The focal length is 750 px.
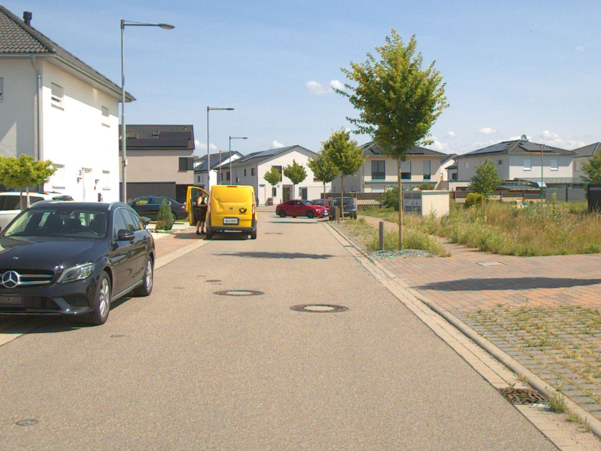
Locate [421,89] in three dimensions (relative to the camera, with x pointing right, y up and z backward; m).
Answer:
(3.39, 3.60, -20.90)

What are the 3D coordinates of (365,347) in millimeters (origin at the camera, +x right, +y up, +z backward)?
(691, -1220, -7985)

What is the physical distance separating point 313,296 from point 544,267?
20.4 ft

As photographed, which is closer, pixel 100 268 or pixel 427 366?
pixel 427 366

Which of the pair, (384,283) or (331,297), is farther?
(384,283)

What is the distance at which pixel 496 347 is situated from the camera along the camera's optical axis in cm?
792

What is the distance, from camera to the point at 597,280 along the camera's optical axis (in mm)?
13176

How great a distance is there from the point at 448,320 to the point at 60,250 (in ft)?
16.3

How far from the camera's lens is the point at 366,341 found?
27.3ft

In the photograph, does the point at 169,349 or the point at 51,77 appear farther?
the point at 51,77

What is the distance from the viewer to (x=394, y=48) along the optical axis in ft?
67.5

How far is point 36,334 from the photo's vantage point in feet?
28.1

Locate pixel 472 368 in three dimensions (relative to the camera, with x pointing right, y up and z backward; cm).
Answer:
(160, -127, -704)

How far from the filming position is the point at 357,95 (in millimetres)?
20908

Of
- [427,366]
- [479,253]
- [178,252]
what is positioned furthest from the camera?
[178,252]

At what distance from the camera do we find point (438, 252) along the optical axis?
20.4 metres

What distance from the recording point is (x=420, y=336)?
861 centimetres

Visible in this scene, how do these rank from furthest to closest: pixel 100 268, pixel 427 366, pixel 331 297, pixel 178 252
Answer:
1. pixel 178 252
2. pixel 331 297
3. pixel 100 268
4. pixel 427 366

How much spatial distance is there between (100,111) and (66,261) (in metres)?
24.4

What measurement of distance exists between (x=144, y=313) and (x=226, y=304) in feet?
4.73

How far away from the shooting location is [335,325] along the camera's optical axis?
938 centimetres

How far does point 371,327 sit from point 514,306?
99.3 inches

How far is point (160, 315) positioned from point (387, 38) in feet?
41.6
